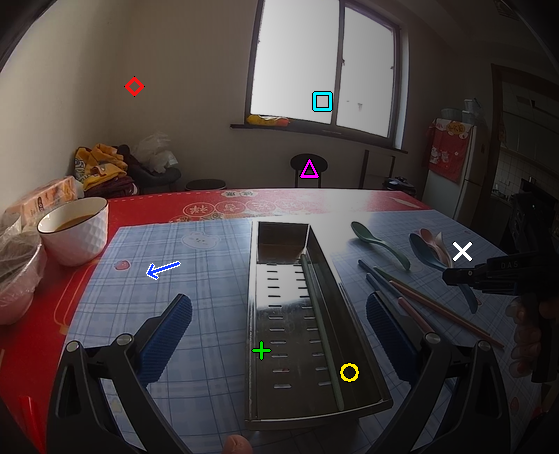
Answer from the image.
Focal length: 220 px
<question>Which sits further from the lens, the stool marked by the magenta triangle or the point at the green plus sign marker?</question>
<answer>The stool marked by the magenta triangle</answer>
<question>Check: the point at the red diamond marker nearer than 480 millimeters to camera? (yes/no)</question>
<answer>No</answer>
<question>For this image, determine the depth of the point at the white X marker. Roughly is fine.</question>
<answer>381 millimeters</answer>
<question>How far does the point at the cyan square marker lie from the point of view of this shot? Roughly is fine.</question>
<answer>1373 millimeters</answer>
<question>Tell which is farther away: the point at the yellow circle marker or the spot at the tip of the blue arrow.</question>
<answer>The spot at the tip of the blue arrow</answer>
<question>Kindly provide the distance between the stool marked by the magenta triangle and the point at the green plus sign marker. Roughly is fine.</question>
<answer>1291 millimeters</answer>
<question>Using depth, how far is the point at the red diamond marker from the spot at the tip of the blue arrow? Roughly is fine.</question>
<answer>1237 millimeters</answer>
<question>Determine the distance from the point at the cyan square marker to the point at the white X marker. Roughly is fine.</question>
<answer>1430 millimeters</answer>
